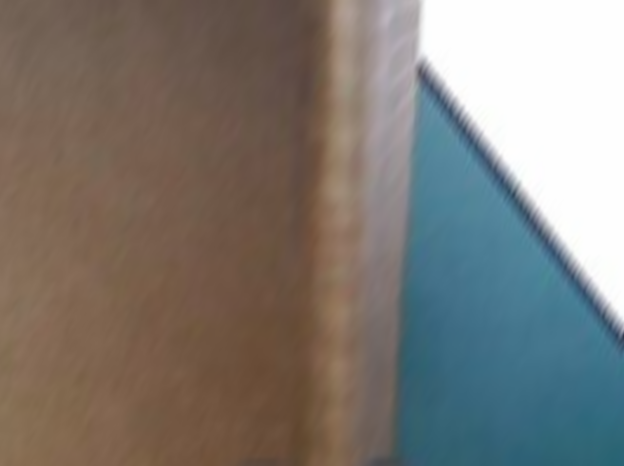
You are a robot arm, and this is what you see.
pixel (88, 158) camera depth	178 mm
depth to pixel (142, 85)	174 mm
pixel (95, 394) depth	188 mm
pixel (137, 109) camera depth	175 mm
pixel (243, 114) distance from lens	172 mm
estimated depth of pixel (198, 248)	179 mm
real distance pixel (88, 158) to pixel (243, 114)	26 mm
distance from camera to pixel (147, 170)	177 mm
